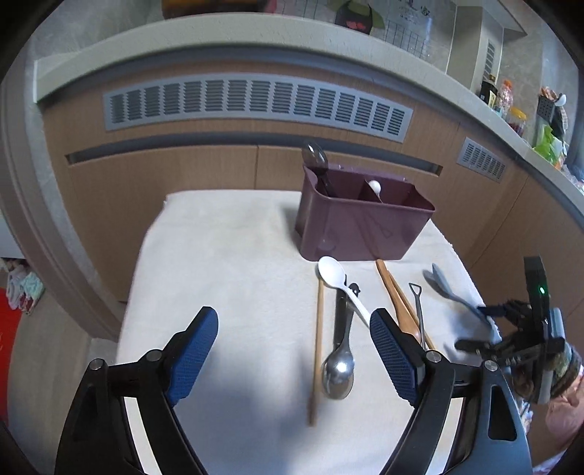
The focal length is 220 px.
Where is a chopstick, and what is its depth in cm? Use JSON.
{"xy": [313, 401], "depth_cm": 17.8}
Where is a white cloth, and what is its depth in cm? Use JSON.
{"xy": [223, 251], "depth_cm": 29.9}
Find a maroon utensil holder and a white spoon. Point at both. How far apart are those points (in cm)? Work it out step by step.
Maroon utensil holder: at (357, 225), depth ≈ 26.9 cm
White spoon: at (331, 271), depth ≈ 29.3 cm
Gap across the image ≈ 6.6 cm
Depth gap = 29.3 - 26.9 = 2.4 cm
Straight-line distance = sqrt(gap across the image^2 + depth gap^2) = sqrt(6.6^2 + 2.4^2) = 7.0 cm
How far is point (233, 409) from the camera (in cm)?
16.2
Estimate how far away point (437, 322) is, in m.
0.258
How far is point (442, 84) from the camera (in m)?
0.277
